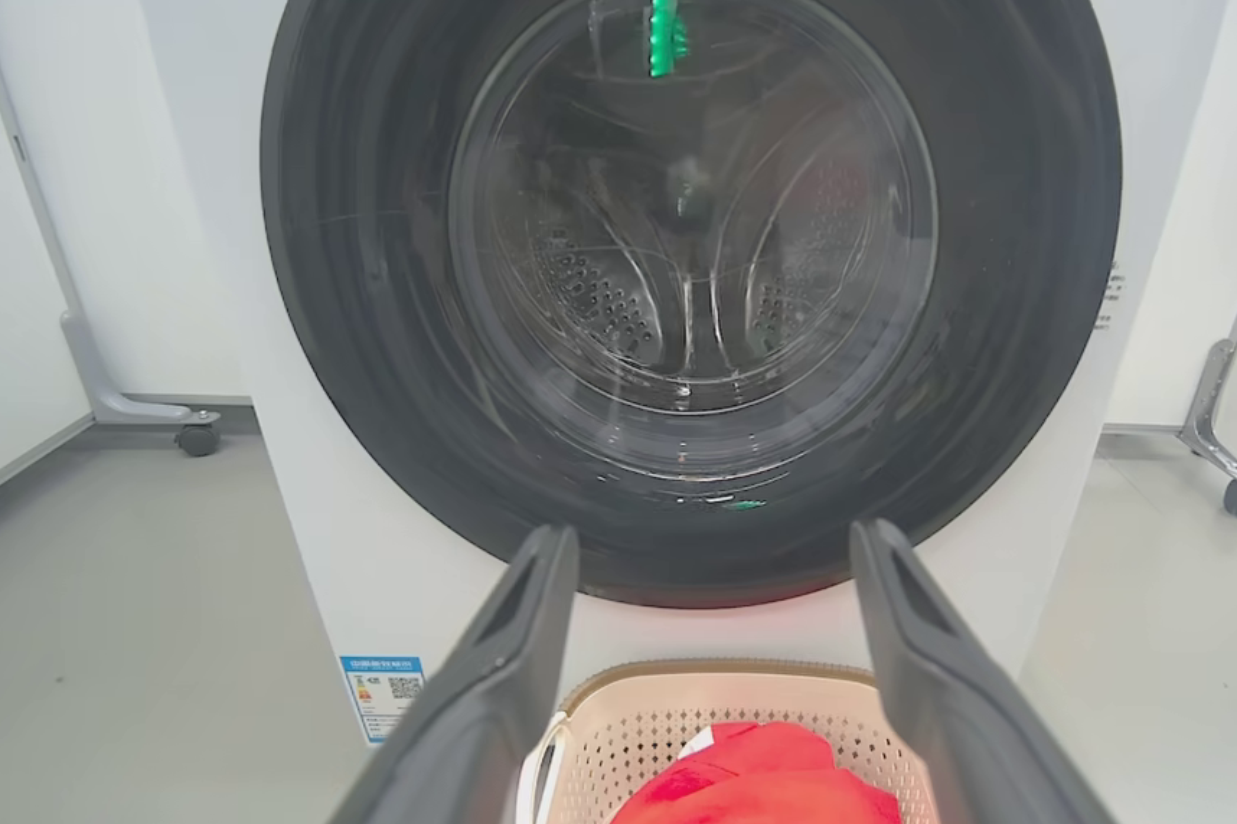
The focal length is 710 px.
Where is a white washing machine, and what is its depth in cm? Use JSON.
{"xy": [676, 189], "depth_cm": 44.7}
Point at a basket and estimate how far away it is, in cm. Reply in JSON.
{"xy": [624, 722], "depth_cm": 53.3}
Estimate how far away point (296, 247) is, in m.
0.36
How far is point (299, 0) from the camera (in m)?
0.32
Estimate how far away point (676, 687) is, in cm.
53.7
